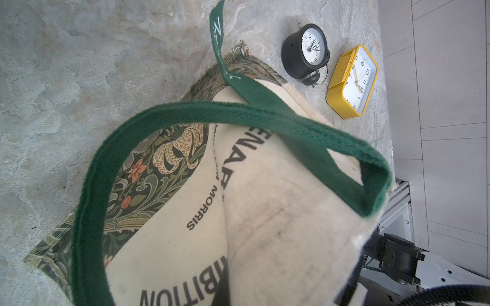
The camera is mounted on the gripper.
Depth reading at the black round clock? A rough figure will do. Answer: The black round clock appears at a camera distance of 0.36 meters.
Is the breadth of the black round clock smaller than 0.2 meters? Answer: Yes
